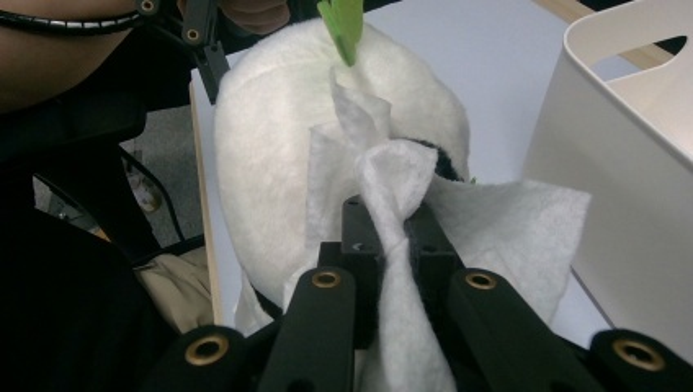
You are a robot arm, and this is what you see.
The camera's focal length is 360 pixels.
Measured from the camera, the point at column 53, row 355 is 0.301 meters away.
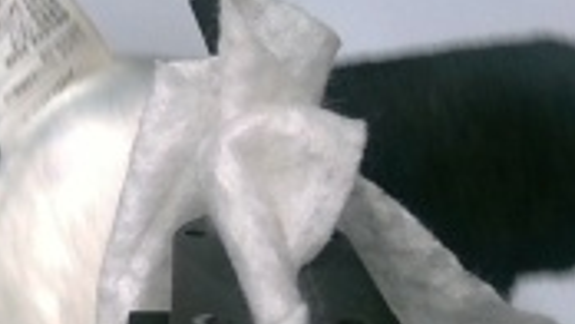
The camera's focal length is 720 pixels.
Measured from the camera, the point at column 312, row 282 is 0.089 meters away.
